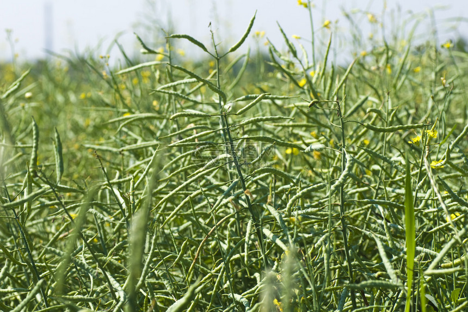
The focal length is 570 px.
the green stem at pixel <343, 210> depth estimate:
658 mm
